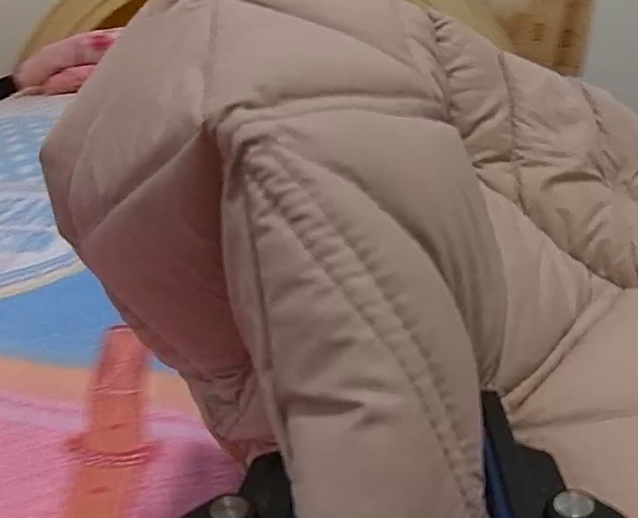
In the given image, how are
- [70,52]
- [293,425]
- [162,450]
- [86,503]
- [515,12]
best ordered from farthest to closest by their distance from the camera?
[515,12] → [70,52] → [162,450] → [86,503] → [293,425]

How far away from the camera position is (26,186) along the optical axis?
0.688m

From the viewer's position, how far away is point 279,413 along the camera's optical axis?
0.279 feet

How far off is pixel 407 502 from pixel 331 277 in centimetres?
3.8

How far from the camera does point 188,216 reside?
0.100m

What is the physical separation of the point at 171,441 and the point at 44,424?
98 mm

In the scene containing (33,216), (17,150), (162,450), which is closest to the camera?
(162,450)

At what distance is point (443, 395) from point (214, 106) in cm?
6.8

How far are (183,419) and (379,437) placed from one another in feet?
0.997

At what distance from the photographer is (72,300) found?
0.459 metres

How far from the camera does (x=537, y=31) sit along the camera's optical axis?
5.471 feet

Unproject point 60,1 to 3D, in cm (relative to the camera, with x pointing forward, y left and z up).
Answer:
(153.7, 95.5, 90.7)

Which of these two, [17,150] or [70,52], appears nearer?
[17,150]

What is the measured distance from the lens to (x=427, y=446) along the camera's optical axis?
79 mm

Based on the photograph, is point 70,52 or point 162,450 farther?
point 70,52

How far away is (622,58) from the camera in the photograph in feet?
5.707

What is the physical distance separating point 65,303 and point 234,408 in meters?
0.401

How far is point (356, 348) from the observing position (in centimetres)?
8.2

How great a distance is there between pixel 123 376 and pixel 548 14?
1.868m

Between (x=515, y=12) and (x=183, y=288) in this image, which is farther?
(x=515, y=12)

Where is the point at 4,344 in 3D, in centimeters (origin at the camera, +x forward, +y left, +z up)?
(39.4, 27.9, -7.1)

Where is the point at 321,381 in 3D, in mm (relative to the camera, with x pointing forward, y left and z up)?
(81, 0, -19)

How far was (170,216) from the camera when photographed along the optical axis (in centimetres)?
10.1
